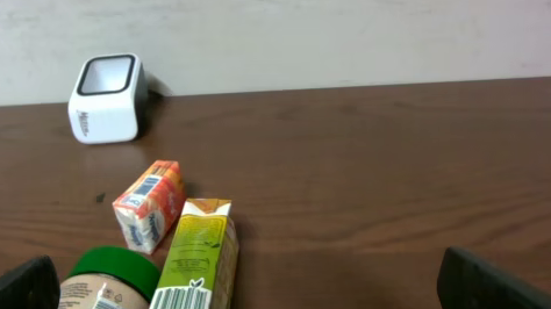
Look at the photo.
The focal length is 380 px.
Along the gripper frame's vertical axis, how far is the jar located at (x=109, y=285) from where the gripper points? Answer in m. Down by 0.096 m
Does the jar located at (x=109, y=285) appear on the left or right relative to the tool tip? Left
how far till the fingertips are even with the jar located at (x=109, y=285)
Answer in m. Around 0.097 m
